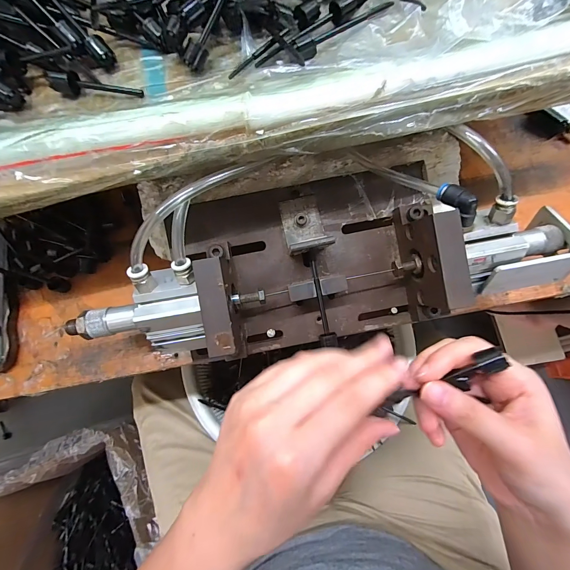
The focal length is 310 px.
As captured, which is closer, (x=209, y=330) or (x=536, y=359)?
(x=209, y=330)

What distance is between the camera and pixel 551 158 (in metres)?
0.350

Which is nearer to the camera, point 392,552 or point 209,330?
point 209,330

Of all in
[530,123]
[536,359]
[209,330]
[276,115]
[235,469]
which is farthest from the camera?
[536,359]

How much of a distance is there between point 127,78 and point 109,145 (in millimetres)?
70

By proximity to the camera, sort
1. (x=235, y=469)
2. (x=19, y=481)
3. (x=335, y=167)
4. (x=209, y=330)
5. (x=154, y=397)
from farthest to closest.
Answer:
(x=19, y=481), (x=154, y=397), (x=335, y=167), (x=209, y=330), (x=235, y=469)

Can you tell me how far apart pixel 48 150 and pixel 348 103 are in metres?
0.192

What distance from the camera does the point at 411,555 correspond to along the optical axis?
318 millimetres

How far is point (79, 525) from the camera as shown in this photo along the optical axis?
2.233 feet

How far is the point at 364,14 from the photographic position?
0.230 meters

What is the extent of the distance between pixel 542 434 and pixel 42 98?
1.306ft

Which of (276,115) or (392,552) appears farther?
(392,552)

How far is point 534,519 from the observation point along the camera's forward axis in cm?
19.8

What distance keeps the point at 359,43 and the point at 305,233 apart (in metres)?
0.141

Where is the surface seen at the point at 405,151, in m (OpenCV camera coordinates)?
(0.118, -0.132, 0.304)

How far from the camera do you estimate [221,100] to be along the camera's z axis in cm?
19.2

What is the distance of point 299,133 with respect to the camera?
0.676ft

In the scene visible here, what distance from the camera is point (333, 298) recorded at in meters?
0.291

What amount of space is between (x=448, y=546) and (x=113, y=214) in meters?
0.531

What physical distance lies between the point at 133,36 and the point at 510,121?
0.405m

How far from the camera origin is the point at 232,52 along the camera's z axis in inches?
9.03

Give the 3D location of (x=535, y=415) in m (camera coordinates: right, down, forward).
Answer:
(0.152, 0.079, 0.187)

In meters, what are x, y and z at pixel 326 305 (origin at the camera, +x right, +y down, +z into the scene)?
(0.039, 0.020, 0.292)
